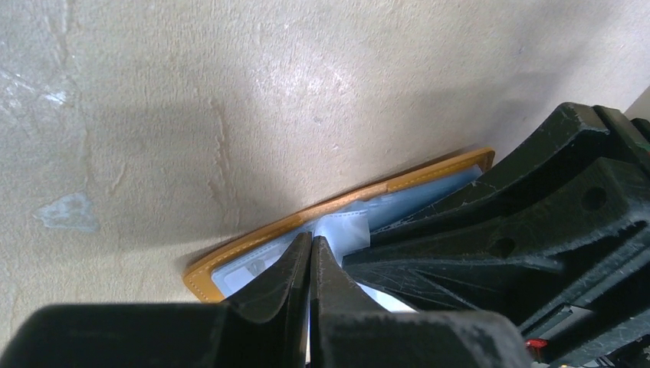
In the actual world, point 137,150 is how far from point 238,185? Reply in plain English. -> Straight line: 37 mm.
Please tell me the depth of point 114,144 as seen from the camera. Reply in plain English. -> Around 102 mm.
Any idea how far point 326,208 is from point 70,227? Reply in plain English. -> 98 mm or so.
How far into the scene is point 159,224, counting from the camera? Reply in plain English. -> 126 mm.
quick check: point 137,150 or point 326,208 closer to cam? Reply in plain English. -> Point 137,150 is nearer the lens.
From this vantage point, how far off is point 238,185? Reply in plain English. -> Point 238,185 sits about 130 mm away.
